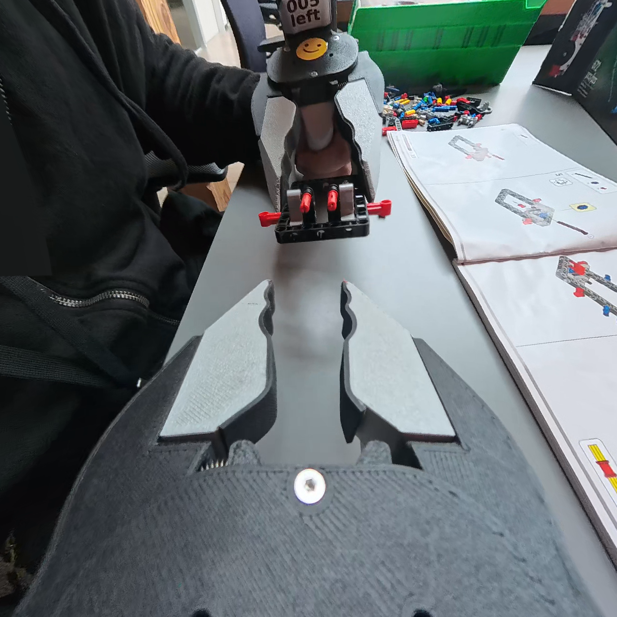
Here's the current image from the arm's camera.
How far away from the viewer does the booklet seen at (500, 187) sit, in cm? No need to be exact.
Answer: 30
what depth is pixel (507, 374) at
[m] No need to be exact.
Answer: 0.18
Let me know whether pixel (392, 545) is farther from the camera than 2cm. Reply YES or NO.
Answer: YES.
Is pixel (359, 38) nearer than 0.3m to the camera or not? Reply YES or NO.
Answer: NO.
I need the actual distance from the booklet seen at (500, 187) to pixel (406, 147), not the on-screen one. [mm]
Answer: 136
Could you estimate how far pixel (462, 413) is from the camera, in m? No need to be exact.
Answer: 0.07
